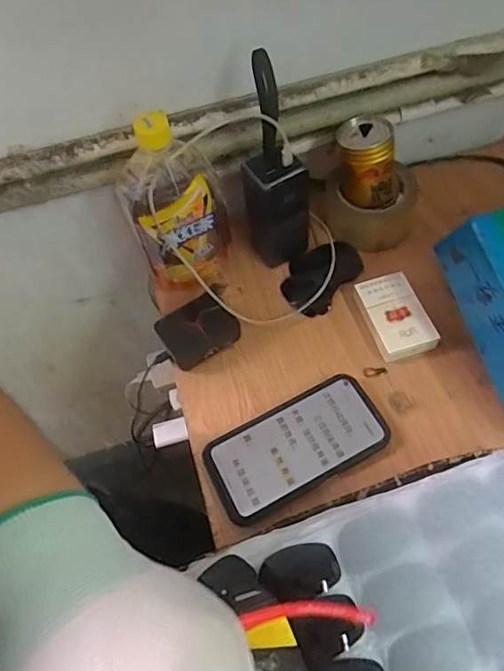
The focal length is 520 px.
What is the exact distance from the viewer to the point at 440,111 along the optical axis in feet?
1.968

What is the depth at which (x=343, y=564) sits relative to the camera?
0.348m

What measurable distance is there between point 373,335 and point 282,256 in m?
0.144

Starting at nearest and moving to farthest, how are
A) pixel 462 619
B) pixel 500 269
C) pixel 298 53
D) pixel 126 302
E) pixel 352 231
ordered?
pixel 462 619 → pixel 500 269 → pixel 298 53 → pixel 352 231 → pixel 126 302

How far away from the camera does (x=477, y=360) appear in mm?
526

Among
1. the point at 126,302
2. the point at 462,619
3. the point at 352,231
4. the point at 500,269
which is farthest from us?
the point at 126,302

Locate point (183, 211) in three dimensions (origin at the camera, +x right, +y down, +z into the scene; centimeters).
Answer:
(-6.4, -11.7, 48.4)

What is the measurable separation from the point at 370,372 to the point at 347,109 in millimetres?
288

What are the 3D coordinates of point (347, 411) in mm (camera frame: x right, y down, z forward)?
(92, 73, 497)

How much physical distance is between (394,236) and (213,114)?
24.6cm

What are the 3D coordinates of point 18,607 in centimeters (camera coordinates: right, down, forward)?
(-8.7, 10.1, 19.9)

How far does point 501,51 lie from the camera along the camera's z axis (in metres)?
0.546

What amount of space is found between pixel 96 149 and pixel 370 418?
0.373 meters

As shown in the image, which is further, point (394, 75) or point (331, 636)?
point (394, 75)

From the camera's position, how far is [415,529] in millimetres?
351

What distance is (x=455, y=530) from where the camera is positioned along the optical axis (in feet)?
1.133

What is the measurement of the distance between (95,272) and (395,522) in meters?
0.503

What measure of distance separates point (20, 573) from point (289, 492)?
0.941 ft

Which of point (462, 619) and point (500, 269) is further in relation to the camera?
point (500, 269)

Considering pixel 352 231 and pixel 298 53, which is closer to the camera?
pixel 298 53

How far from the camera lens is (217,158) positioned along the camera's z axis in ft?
1.866

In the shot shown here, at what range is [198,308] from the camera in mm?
536

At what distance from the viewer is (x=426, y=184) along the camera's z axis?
0.654m
